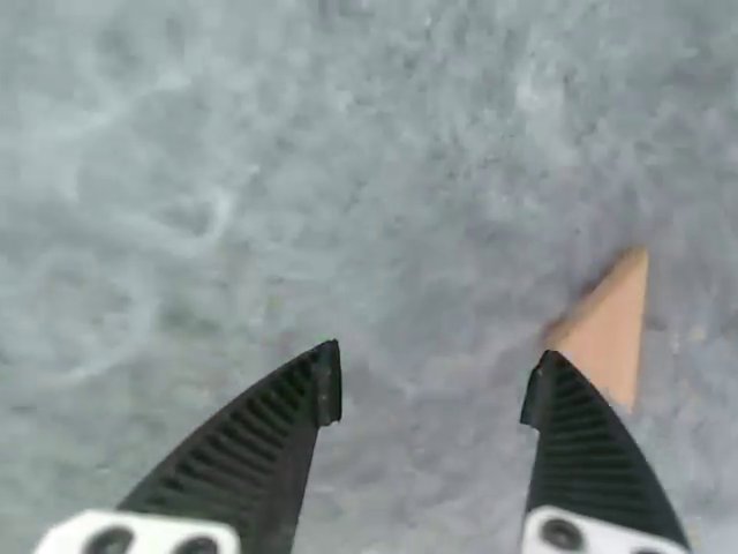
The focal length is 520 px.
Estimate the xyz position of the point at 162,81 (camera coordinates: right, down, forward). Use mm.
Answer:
(-47, -45, 122)

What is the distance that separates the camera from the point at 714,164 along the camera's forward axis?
0.148 m

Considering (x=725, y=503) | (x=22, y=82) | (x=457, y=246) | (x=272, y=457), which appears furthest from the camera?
(x=725, y=503)

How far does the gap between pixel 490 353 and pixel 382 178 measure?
0.066m

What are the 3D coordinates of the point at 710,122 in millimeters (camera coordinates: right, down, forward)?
(95, -41, 143)

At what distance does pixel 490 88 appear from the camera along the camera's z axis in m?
0.132

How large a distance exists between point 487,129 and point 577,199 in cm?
3.4

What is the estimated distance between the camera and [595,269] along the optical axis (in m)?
0.156

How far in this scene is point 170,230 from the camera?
0.445ft

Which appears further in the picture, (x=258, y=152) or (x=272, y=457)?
(x=258, y=152)

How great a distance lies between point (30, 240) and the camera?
13.2 centimetres

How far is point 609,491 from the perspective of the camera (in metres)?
0.082

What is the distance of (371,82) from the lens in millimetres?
128

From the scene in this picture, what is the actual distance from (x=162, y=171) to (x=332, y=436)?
0.095 meters

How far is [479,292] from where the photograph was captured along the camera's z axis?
154 millimetres

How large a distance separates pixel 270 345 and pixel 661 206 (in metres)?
0.119

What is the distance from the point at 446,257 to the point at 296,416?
0.067 meters

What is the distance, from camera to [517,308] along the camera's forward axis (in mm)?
157

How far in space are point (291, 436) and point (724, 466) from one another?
18.3 centimetres

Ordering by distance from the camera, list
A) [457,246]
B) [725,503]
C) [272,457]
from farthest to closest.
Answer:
[725,503] > [457,246] > [272,457]

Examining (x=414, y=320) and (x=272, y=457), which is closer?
(x=272, y=457)

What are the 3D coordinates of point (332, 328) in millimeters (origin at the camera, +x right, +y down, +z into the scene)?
(-9, 16, 153)

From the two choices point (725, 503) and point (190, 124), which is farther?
point (725, 503)
